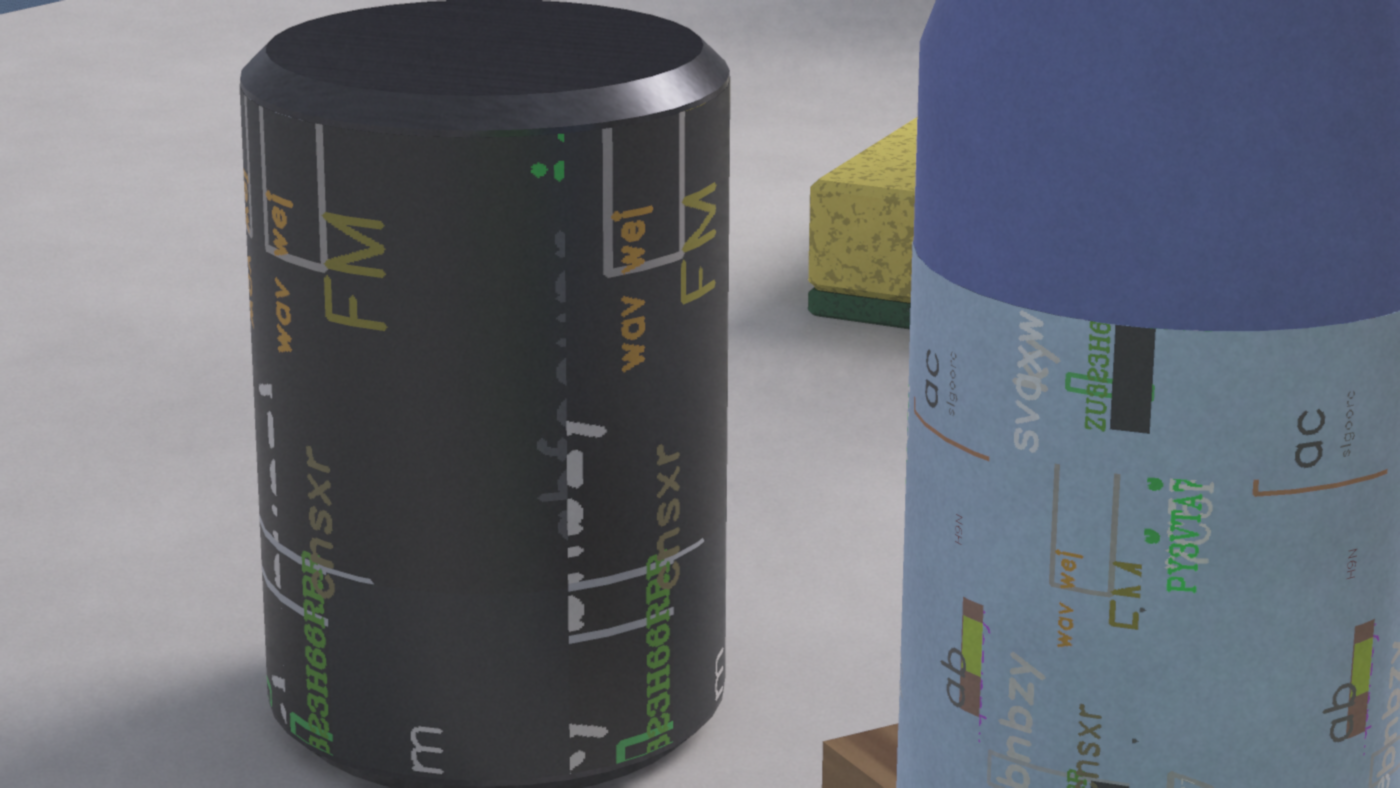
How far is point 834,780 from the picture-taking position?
415 mm

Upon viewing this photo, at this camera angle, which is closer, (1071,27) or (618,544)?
(1071,27)

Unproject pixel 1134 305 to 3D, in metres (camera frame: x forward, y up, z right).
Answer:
(0.311, 0.009, 0.045)

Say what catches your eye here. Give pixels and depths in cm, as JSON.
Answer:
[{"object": "can", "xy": [490, 387], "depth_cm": 43.6}]

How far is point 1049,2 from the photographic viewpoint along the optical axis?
1.015ft

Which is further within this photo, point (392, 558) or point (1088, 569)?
point (392, 558)

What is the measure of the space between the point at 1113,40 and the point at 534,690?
0.591 ft

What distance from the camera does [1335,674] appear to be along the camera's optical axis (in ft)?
1.07

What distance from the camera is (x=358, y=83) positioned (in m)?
0.43

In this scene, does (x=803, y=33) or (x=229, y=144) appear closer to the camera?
(x=229, y=144)

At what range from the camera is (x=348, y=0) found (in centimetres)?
101.5

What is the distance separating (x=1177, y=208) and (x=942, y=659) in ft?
0.20

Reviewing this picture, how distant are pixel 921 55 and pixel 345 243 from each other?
12.8 centimetres

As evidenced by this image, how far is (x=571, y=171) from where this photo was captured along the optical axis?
42.8cm

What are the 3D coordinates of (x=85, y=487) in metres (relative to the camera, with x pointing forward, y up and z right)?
(0.585, -0.018, -0.119)

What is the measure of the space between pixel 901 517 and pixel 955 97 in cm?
25.9

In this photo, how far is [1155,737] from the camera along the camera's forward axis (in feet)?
1.07

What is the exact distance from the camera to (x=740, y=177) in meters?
0.80
